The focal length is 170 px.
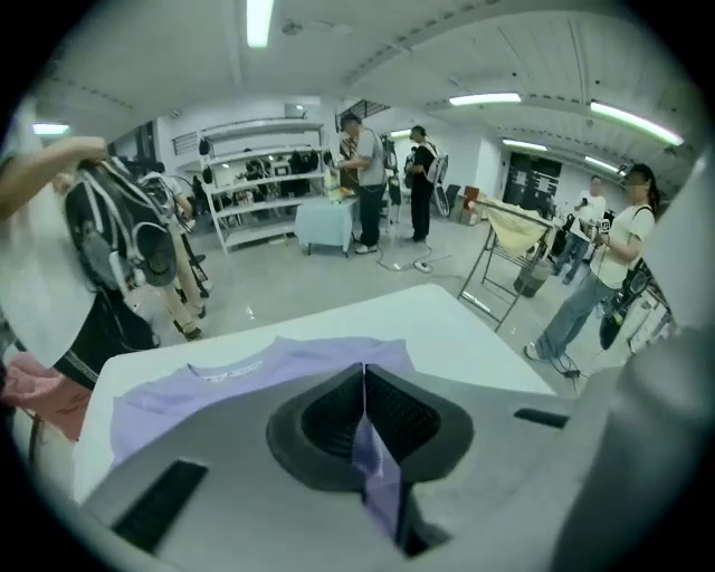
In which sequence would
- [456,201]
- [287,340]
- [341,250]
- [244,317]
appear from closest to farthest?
[287,340], [244,317], [341,250], [456,201]

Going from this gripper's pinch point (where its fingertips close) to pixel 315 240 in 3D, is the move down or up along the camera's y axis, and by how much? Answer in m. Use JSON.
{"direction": "up", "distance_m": 0.593}

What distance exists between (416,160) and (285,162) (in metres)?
1.994

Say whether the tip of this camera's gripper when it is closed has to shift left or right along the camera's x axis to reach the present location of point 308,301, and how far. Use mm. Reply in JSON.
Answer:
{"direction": "left", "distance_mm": 492}

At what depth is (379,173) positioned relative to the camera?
1717 mm

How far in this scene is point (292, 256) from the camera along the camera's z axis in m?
2.231

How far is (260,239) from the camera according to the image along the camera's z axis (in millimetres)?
2722

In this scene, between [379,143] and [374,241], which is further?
[374,241]

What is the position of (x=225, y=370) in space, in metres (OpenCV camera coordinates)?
(-0.195, 0.126, 0.189)

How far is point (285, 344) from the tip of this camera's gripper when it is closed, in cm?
17.4

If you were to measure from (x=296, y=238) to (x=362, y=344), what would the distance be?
2.850 meters

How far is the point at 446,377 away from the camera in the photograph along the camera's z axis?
0.654 ft

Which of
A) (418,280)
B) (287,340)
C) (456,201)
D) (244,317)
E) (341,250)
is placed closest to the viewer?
(287,340)

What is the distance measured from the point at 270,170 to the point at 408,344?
3.111 metres

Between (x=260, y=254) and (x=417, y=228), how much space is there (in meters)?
2.457

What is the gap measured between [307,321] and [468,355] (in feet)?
0.884

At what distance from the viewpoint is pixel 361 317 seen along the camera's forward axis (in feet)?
0.960

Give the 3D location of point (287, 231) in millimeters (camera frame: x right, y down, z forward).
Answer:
(-1225, -875, 2657)

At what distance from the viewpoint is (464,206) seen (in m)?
3.943

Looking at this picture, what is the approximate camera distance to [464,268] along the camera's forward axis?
2.056 m

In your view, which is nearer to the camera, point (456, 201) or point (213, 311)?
point (213, 311)

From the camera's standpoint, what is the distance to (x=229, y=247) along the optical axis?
2522 millimetres

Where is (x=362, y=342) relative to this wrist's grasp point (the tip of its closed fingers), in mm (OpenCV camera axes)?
(-5, 30, 121)

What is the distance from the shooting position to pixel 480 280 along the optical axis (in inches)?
70.00

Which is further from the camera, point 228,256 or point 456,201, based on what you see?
point 456,201

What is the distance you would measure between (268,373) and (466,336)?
0.310m

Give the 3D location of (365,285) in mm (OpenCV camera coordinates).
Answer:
(60, 21, 1750)
